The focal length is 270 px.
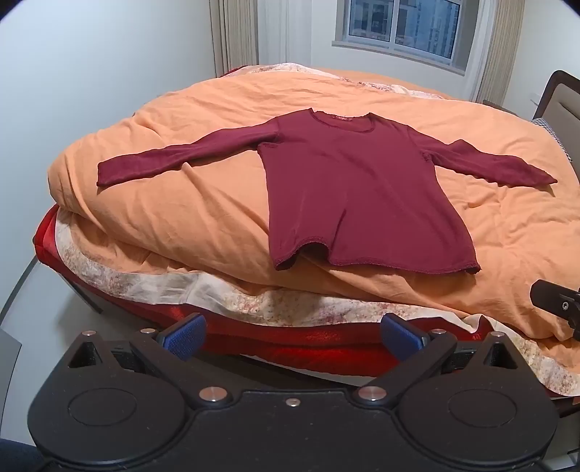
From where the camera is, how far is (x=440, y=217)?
441 millimetres

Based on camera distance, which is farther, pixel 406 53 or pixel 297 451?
pixel 406 53

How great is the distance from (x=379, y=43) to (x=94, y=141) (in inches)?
133.95

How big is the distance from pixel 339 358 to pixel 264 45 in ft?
10.303

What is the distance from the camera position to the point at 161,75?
1.792m

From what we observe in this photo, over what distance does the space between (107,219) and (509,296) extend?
795mm

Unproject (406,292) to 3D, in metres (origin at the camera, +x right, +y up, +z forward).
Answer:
(0.155, -0.055, 0.360)

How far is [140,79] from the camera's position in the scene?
1.570 metres

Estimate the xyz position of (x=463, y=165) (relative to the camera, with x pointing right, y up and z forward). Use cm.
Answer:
(43.7, 22.8, 59.4)

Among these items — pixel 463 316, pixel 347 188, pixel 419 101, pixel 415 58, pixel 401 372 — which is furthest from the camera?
pixel 415 58

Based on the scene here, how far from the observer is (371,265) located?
1.244 feet

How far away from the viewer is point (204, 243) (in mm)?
457

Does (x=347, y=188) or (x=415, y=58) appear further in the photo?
(x=415, y=58)

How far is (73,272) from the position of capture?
0.544 metres

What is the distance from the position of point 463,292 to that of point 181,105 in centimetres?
92.3

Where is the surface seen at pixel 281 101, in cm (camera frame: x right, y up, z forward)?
(-4.6, 48.9, 79.9)

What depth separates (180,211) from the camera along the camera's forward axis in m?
0.485

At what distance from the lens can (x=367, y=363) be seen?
407mm

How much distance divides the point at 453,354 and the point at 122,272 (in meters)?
0.582

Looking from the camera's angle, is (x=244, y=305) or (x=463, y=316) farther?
(x=244, y=305)

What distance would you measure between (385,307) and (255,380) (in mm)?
567

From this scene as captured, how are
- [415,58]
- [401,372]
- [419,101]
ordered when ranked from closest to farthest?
[401,372] → [419,101] → [415,58]

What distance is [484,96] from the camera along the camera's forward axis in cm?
199.8
